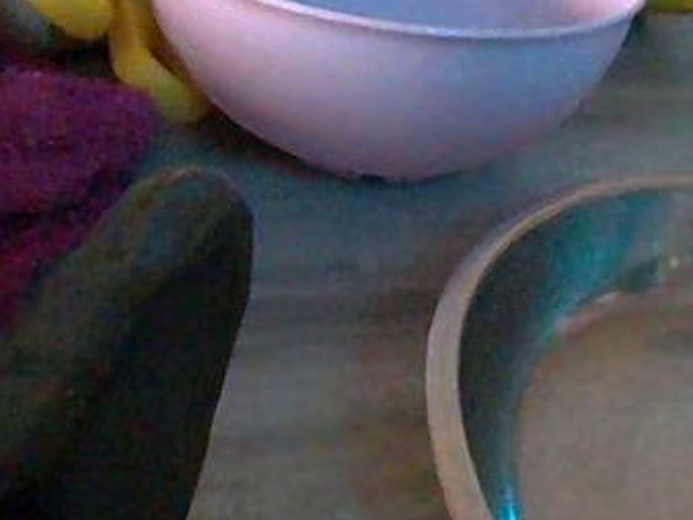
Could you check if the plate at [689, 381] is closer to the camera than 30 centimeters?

Yes

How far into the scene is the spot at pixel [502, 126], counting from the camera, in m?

Around 0.202 meters

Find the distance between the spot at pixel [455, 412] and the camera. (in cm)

Around 13.7 centimeters

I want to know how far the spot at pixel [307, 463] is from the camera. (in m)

Around 0.163 meters

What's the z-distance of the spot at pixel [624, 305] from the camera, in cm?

Around 18.9 centimeters

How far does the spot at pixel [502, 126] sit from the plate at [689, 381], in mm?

Around 74 millimeters

